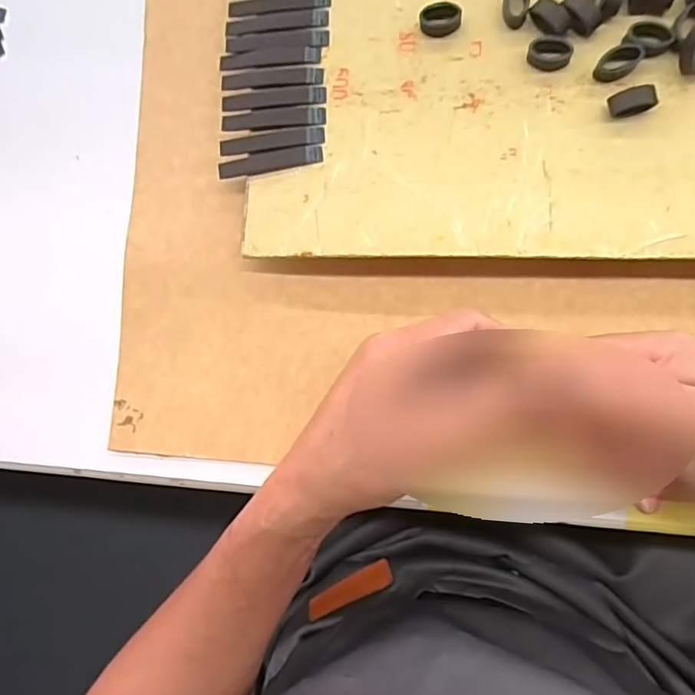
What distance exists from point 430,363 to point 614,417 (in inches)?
3.28

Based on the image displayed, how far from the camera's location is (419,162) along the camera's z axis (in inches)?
11.74

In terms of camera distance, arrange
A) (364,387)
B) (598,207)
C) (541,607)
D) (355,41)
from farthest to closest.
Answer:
(541,607) > (355,41) > (598,207) > (364,387)

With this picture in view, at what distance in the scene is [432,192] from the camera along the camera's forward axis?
0.969ft

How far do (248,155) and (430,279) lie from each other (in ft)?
0.409

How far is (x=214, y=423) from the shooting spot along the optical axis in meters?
0.329

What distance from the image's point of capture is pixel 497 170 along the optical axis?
29.1 cm

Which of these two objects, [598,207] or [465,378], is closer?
[465,378]

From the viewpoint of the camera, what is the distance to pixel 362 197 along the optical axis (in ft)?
0.988

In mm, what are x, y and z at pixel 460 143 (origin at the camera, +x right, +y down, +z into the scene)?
(60, -108, 296)

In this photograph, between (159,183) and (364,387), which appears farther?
(159,183)

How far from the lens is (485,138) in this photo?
0.964 feet

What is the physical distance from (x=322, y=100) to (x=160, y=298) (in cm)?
14.7

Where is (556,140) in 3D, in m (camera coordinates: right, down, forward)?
(0.108, -0.107, 0.289)

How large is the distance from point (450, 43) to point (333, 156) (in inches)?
3.40

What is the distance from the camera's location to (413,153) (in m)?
0.299

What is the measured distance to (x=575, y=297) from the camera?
302 mm

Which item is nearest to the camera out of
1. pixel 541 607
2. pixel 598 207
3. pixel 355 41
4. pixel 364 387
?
pixel 364 387

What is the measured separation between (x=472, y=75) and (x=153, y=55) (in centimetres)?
19.2

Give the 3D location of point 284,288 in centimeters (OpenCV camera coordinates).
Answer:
(-3.7, -3.4, 32.8)

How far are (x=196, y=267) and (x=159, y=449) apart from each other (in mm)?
110

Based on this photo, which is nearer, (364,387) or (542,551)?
(364,387)

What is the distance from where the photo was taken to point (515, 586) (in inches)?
15.65
